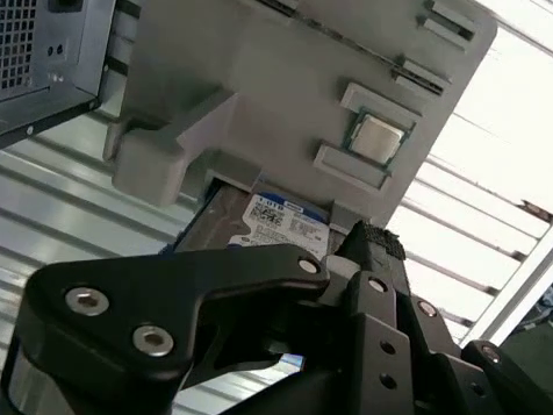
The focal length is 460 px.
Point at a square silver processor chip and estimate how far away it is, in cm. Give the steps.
Location: (375, 140)
Endpoints: (354, 129), (396, 149)
Size in pixels = sqrt((396 - 354)^2 + (149 - 129)^2) = 47 px
Physical size: about 3.3 cm
Distance from the camera = focal length * physical size / size in pixels = 460 * 3.3 / 47 = 32.3 cm
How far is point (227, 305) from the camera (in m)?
0.096
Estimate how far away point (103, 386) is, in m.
0.070
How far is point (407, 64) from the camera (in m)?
0.291
